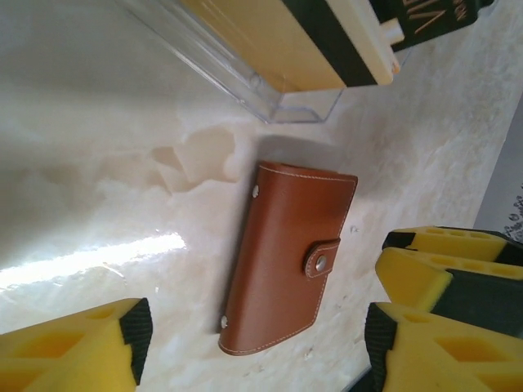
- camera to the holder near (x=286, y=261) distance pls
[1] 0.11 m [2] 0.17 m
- [2]
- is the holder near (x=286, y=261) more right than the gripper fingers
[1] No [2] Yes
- [2]
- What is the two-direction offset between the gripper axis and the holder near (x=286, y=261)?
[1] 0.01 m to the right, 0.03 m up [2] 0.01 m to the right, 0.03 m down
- [2]
